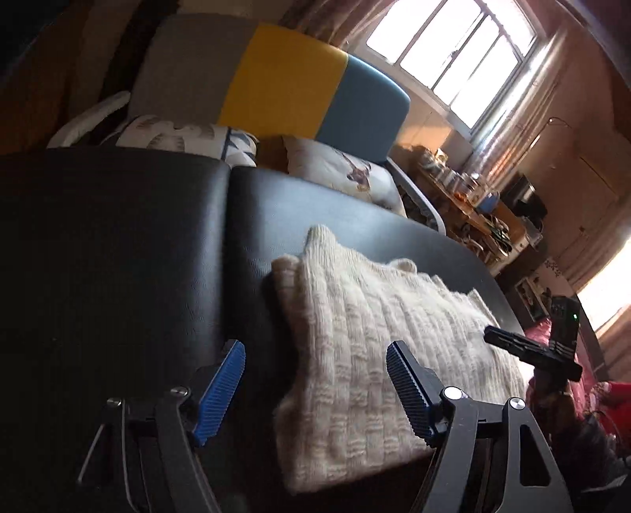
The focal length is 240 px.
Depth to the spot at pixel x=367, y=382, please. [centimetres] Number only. 16.5
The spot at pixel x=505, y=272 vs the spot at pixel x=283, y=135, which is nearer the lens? spot at pixel x=283, y=135
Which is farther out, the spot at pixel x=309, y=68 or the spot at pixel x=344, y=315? spot at pixel x=309, y=68
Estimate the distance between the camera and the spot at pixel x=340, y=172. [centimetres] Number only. 77.3
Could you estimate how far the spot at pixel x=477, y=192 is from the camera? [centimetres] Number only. 134.2
